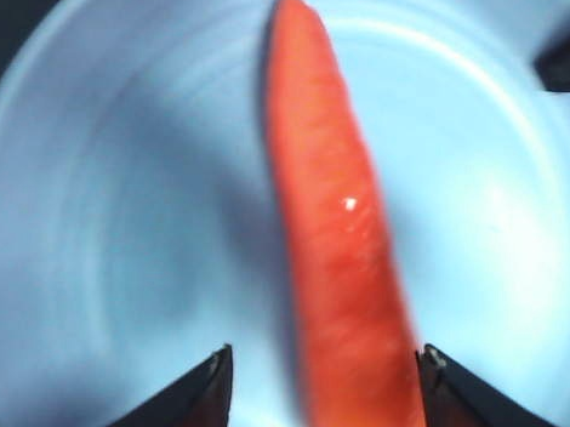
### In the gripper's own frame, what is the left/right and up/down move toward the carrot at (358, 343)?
0.9 cm to the right and 2.2 cm down.

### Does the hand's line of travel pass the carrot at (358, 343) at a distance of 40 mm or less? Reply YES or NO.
YES

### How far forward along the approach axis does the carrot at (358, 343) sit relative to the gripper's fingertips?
Approximately 5.7 cm.

